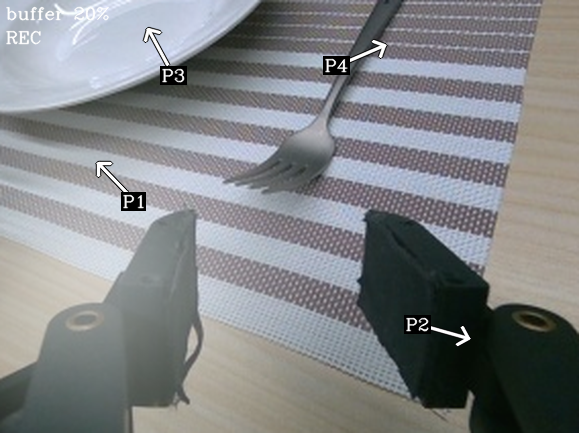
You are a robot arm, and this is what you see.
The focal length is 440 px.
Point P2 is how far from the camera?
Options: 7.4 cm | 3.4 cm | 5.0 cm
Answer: 7.4 cm
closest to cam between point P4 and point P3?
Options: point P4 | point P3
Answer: point P4
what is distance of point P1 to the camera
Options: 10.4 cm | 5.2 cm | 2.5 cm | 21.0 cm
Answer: 21.0 cm
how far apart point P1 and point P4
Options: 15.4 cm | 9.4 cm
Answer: 15.4 cm
